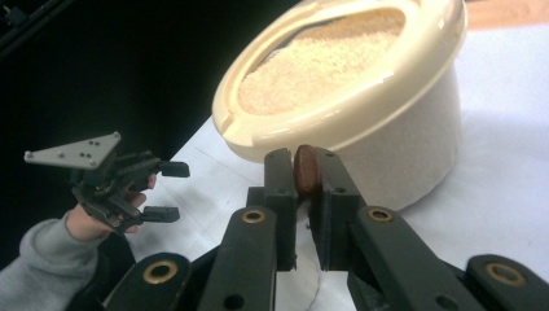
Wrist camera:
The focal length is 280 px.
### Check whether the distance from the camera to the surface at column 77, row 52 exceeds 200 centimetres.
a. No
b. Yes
a

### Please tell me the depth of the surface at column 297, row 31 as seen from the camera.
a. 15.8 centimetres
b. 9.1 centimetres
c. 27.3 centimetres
c

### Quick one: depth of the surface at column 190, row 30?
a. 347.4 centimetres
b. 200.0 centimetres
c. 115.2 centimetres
c

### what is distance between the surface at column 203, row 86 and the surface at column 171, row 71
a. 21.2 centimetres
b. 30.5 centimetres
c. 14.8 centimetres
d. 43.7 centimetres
c

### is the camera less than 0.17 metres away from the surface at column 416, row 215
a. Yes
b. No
b

